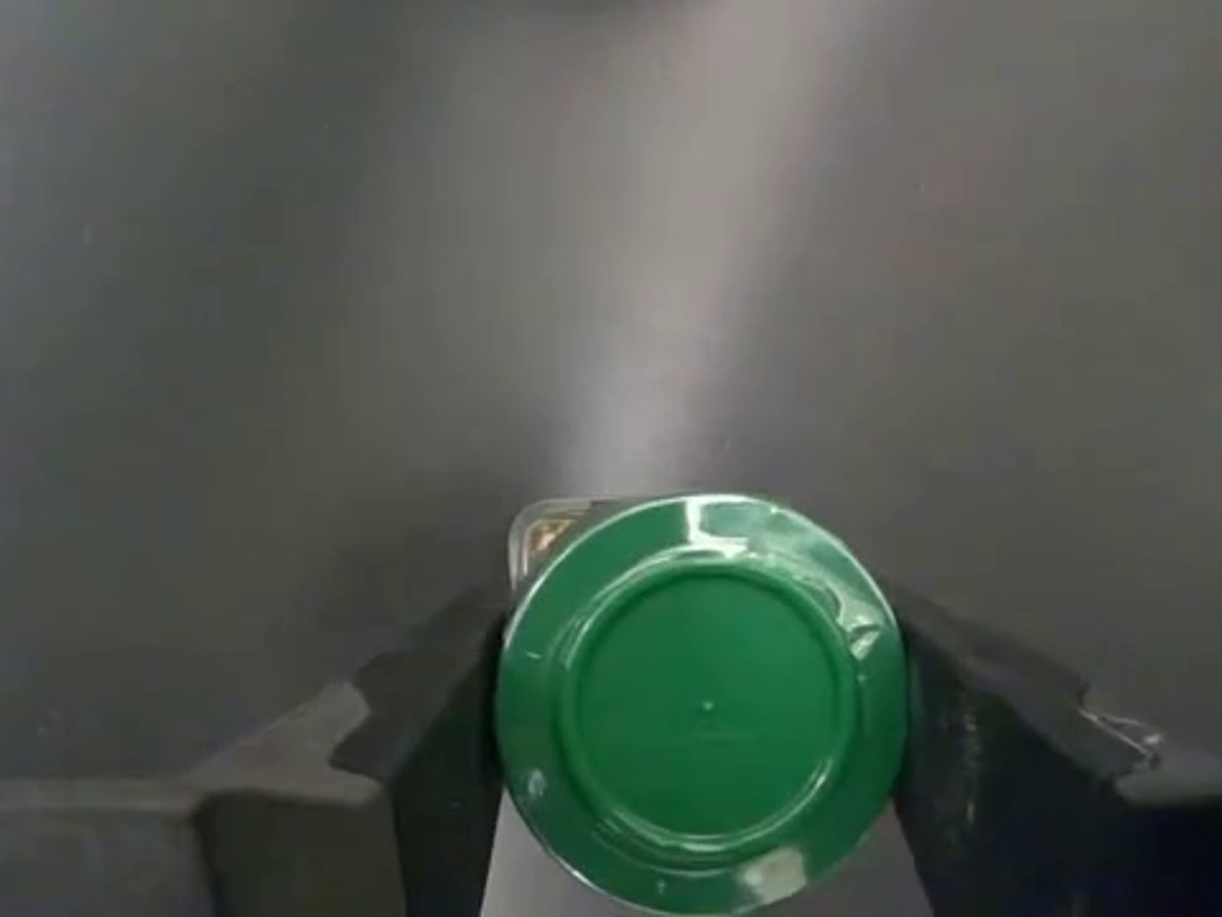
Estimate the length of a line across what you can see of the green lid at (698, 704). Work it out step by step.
Actual size ~ 4.3 cm
Edge pixels: (497, 704), (905, 704)
Size in pixels = 905 - 497 = 408 px
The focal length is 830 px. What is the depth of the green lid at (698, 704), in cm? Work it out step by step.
Depth = focal length * actual size / size in pixels = 830 * 4.3 / 408 = 8.7 cm
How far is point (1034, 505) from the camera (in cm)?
20.4
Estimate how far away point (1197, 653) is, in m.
0.208
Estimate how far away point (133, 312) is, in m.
0.180
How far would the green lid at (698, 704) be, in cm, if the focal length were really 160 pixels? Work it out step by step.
Depth = focal length * actual size / size in pixels = 160 * 4.3 / 408 = 1.7 cm
